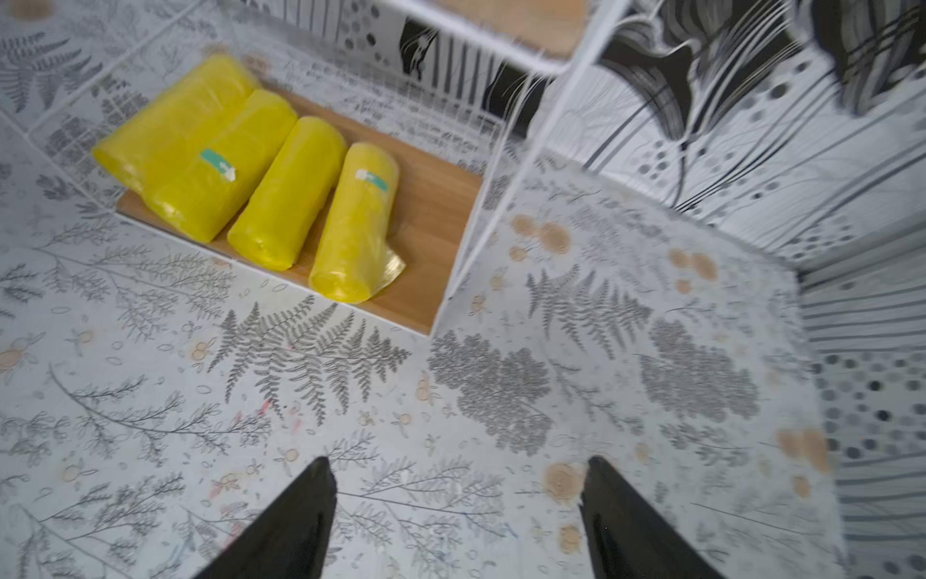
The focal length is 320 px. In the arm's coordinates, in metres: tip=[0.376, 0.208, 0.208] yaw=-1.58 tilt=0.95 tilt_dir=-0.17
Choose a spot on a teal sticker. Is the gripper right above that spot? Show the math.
Teal sticker: at (210, 155)
Where the gripper would land: (407, 469)
Gap right in the picture ~ -0.179 m
Gap up in the picture ~ 0.207 m
Picture right, in the arm's axes = (cos(yaw), sin(yaw)) = (cos(-1.58), sin(-1.58)) = (-0.009, -1.000)
Picture up, in the arm's axes = (-sin(yaw), cos(yaw)) = (1.000, -0.009)
Move = gap right * picture right + gap up * picture up = -0.179 * (-0.009, -1.000) + 0.207 * (1.000, -0.009) = (0.209, 0.177) m
New position = tip + move = (0.376, 0.208) + (0.209, 0.177) = (0.585, 0.385) m
Length of the move = sqrt(0.209**2 + 0.177**2) = 0.274 m
Lined up (within 0.02 m)? 0.274 >= 0.02, so no
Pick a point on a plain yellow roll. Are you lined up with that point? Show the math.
Plain yellow roll: at (149, 149)
Where the gripper would land: (407, 469)
Gap right in the picture ~ -0.223 m
Gap up in the picture ~ 0.206 m
Picture right, in the arm's axes = (cos(yaw), sin(yaw)) = (cos(-1.58), sin(-1.58)) = (-0.009, -1.000)
Picture up, in the arm's axes = (-sin(yaw), cos(yaw)) = (1.000, -0.009)
Move = gap right * picture right + gap up * picture up = -0.223 * (-0.009, -1.000) + 0.206 * (1.000, -0.009) = (0.208, 0.221) m
New position = tip + move = (0.376, 0.208) + (0.208, 0.221) = (0.584, 0.429) m
Length of the move = sqrt(0.208**2 + 0.221**2) = 0.303 m
Lined up (within 0.02 m)? 0.303 >= 0.02, so no
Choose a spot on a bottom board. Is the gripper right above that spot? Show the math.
Bottom board: at (439, 189)
Where the gripper would land: (407, 469)
Gap right in the picture ~ 0.012 m
Gap up in the picture ~ 0.253 m
Picture right, in the arm's axes = (cos(yaw), sin(yaw)) = (cos(-1.58), sin(-1.58)) = (-0.009, -1.000)
Picture up, in the arm's axes = (-sin(yaw), cos(yaw)) = (1.000, -0.009)
Move = gap right * picture right + gap up * picture up = 0.012 * (-0.009, -1.000) + 0.253 * (1.000, -0.009) = (0.253, -0.014) m
New position = tip + move = (0.376, 0.208) + (0.253, -0.014) = (0.629, 0.194) m
Length of the move = sqrt(0.253**2 + (-0.014)**2) = 0.253 m
Lined up (within 0.02 m)? 0.253 >= 0.02, so no
